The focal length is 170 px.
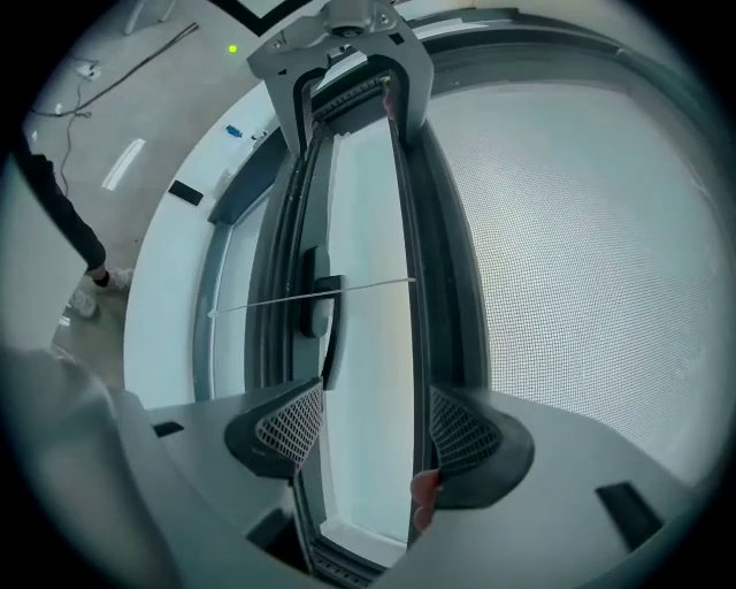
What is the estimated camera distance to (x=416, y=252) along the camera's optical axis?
0.358 ft

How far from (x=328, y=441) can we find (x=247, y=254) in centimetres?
62.6

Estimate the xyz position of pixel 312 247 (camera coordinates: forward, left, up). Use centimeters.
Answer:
(22.6, 8.2, 6.5)

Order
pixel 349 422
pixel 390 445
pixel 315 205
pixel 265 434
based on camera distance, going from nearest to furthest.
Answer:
pixel 265 434 → pixel 390 445 → pixel 349 422 → pixel 315 205

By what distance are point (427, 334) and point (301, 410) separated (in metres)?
0.081

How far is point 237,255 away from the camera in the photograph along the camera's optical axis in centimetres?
58.7

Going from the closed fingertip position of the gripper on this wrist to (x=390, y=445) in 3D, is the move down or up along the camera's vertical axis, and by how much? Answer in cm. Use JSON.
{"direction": "down", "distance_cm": 12.0}

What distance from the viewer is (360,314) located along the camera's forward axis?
0.695ft

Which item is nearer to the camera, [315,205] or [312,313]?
[312,313]

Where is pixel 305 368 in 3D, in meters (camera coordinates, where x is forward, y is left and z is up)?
(0.196, 0.082, -0.090)

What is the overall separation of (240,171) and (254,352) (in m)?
0.618

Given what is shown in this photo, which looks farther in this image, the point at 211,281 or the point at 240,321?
the point at 211,281

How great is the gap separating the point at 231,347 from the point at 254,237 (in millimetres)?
403

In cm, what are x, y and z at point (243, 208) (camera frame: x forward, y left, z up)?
(58.4, 53.8, 36.1)

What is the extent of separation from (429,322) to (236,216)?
900mm

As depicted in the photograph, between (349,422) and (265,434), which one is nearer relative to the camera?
(265,434)

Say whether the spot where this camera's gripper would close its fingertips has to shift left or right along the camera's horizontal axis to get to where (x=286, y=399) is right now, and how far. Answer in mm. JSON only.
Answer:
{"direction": "left", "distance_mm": 31}

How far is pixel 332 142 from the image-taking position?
0.308m

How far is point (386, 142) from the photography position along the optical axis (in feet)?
0.851

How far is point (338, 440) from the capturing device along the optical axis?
19.1 cm

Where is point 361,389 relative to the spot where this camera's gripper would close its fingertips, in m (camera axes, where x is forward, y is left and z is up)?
(0.086, 0.006, -0.060)

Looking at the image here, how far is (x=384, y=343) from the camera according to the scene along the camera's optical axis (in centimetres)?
19.2

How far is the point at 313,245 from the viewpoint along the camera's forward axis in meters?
0.239

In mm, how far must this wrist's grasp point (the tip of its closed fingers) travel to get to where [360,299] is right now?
119

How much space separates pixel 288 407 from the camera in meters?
0.064

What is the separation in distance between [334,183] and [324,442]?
427mm

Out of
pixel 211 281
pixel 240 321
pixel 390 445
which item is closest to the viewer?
pixel 390 445
